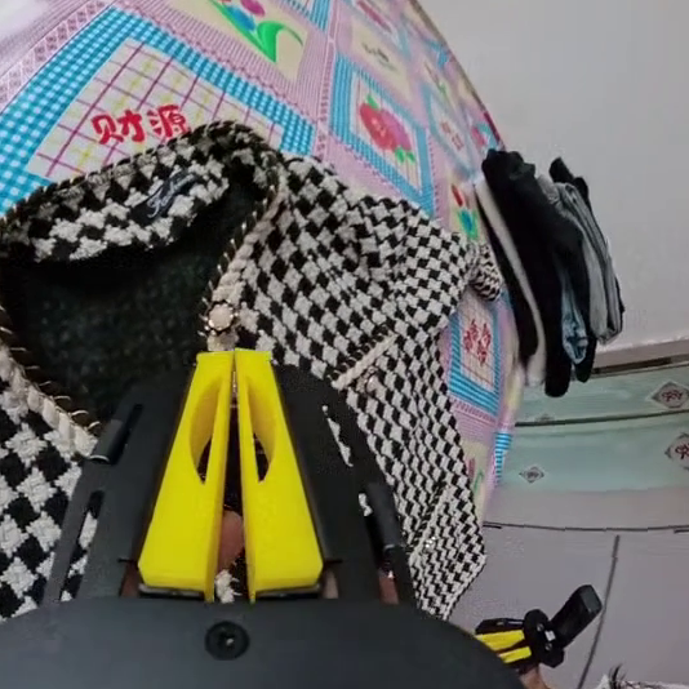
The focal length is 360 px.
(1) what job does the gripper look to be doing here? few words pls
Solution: handling or folding a jacket
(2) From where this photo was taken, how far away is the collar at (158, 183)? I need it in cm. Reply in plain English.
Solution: 18.7 centimeters, roughly.
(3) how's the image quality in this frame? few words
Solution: decently lit, slightly soft, wide-angle distortion
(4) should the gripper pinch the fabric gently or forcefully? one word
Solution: gently
